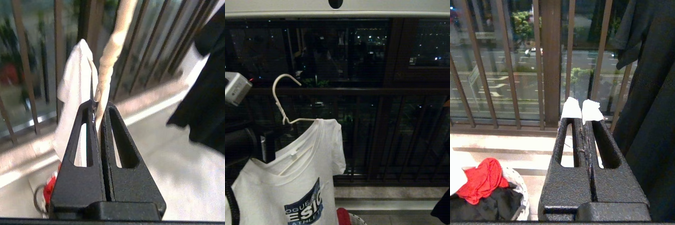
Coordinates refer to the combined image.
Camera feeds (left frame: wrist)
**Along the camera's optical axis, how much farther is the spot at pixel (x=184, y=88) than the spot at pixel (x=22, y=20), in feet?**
3.2

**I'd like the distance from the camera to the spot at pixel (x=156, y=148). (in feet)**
4.6

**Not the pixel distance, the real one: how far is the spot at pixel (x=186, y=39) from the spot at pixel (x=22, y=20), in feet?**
3.3

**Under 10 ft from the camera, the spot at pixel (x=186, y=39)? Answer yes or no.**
Yes

